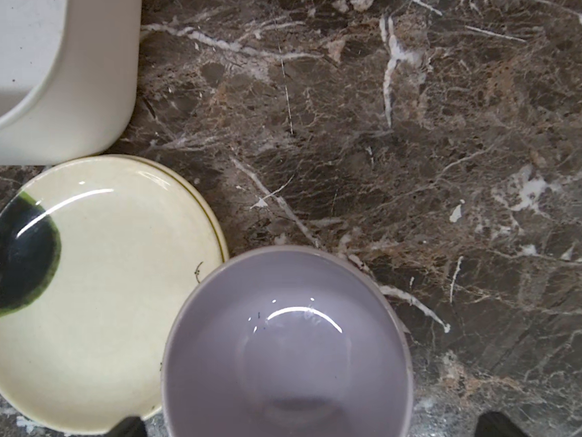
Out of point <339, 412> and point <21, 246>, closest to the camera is point <339, 412>.
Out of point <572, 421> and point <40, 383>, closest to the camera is point <572, 421>.
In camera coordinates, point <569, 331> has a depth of 19.1cm.
